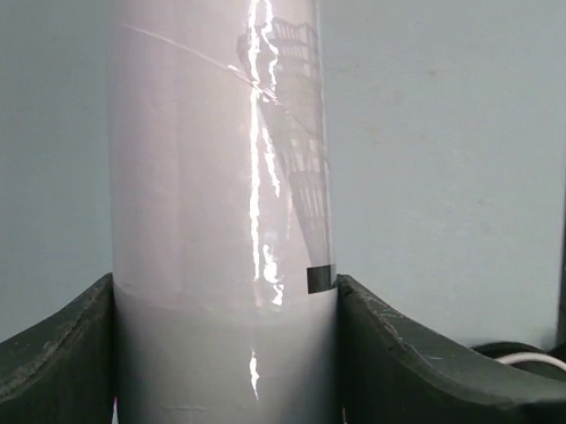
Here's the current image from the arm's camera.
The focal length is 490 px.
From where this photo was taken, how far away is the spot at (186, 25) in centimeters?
11.0 cm
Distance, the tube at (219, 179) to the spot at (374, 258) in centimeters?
20.2 cm
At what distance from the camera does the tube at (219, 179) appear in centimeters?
10.8 cm
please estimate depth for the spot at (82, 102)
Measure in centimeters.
30.7 cm
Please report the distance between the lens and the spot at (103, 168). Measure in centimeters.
29.8 cm
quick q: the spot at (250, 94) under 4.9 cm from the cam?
no
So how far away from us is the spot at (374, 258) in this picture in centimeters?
29.5 cm
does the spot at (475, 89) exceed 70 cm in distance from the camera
no
